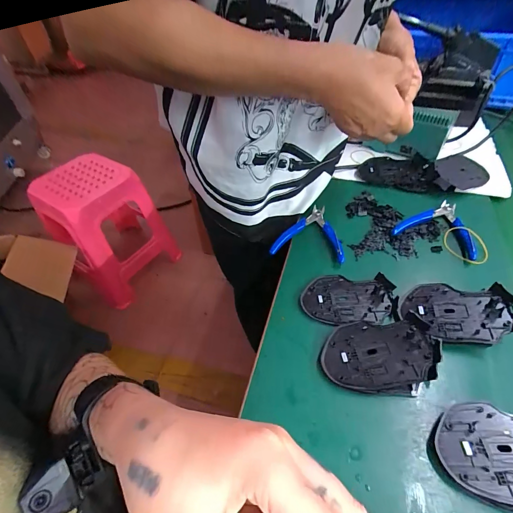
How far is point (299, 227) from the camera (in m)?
0.468
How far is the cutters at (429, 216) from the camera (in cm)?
45.9
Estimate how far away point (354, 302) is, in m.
0.382
